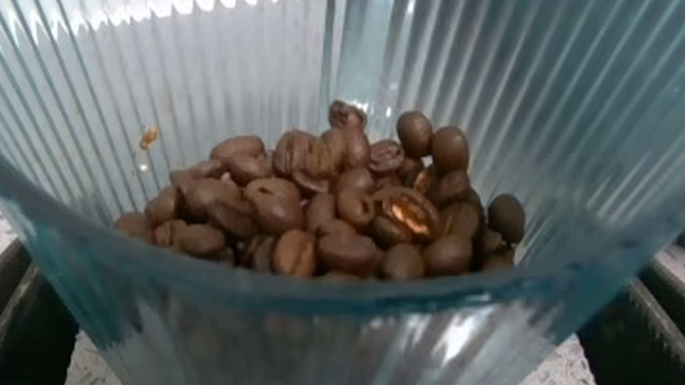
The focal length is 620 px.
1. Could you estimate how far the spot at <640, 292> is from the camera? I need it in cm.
That's 9.9 centimetres.
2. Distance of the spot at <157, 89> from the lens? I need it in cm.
Around 12.3 centimetres.
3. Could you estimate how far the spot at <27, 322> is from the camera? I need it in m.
Maybe 0.084 metres.
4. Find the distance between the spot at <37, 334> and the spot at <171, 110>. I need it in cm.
Just about 5.7 centimetres.
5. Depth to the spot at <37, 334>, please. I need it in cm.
About 8.6 centimetres from the camera.
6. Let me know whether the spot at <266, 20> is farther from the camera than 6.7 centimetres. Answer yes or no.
Yes.
